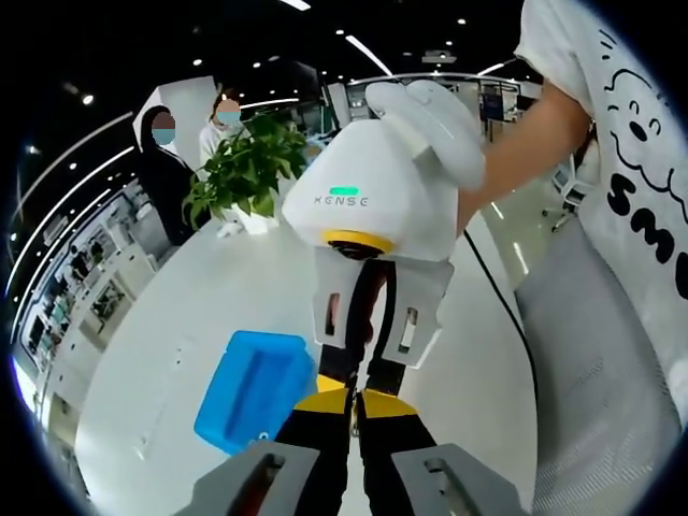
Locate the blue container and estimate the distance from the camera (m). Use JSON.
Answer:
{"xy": [253, 388], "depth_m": 0.281}

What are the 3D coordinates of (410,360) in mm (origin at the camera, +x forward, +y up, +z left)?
(139, -56, -37)

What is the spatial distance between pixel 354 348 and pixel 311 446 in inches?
4.11

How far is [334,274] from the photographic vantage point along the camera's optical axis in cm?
16.2

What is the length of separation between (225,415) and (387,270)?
0.968 feet

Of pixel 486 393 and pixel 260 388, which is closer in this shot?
pixel 486 393

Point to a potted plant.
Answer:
(248, 166)

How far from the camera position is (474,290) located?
33.5cm

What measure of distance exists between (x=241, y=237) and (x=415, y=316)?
67.9 cm

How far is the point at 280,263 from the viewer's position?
0.503 m

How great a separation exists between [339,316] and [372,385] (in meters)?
0.055

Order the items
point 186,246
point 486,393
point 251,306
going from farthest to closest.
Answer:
point 186,246, point 251,306, point 486,393

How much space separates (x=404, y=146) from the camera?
0.087 metres

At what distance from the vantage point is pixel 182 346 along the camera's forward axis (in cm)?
37.0

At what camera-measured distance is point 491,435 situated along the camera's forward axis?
0.177m

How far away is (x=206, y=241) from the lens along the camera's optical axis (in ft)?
2.390

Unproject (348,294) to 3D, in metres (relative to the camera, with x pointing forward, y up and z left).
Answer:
(0.159, -0.013, 0.004)

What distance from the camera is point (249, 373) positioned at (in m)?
0.296

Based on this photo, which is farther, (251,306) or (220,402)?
(251,306)
